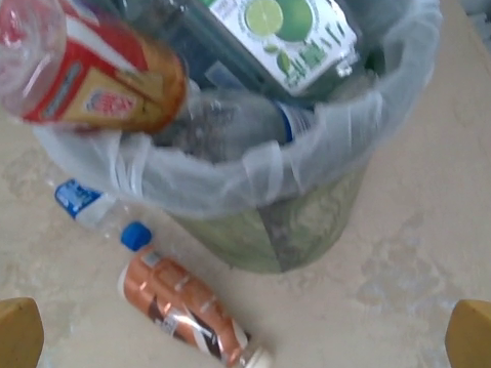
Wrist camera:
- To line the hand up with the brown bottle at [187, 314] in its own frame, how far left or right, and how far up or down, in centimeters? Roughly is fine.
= left 5 and down 21
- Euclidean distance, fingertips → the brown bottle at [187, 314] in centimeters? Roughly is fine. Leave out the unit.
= 29
